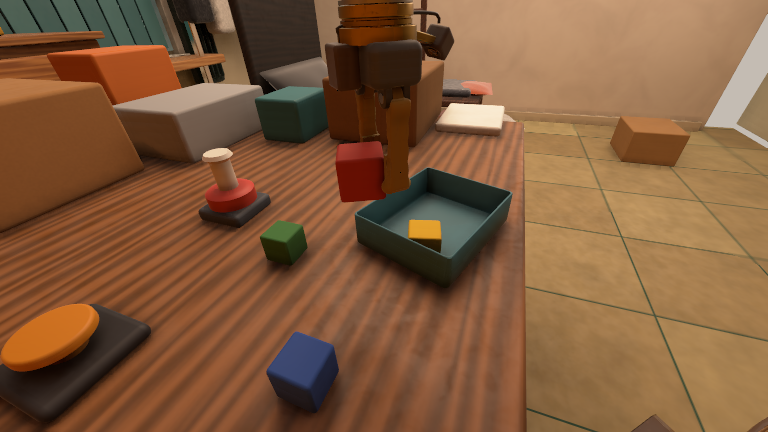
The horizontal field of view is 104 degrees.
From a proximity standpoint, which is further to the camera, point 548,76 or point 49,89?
point 548,76

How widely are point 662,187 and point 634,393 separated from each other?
1720 millimetres

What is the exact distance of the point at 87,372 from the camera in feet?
1.080

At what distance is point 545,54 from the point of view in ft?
9.950

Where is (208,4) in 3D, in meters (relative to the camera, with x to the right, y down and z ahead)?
(-1.287, -1.551, 2.227)

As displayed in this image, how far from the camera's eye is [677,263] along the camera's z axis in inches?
58.57

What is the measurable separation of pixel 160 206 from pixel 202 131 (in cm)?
28.2

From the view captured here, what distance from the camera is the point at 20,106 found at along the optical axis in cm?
58.1

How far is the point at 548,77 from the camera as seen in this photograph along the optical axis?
10.258 ft

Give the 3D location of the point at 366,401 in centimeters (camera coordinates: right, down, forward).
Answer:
(-1.8, 19.0, 31.2)

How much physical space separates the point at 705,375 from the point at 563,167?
1.669 m

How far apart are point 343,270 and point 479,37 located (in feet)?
11.385

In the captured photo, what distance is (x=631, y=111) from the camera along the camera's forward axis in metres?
3.036

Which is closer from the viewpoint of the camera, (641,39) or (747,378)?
(747,378)

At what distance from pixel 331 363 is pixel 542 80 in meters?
3.666

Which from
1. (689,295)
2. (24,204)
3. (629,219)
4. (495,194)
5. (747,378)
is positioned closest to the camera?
(495,194)

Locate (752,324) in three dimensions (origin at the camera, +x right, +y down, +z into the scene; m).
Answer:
(1.455, 0.428, 1.199)

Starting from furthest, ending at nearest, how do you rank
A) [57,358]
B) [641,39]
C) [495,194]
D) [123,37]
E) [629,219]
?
[641,39], [123,37], [629,219], [495,194], [57,358]

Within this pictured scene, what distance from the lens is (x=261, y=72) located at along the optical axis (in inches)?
57.69

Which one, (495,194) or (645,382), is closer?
(495,194)

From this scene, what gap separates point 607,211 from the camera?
187.5 cm

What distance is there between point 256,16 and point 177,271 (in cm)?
136.9

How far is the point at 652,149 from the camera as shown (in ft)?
7.601
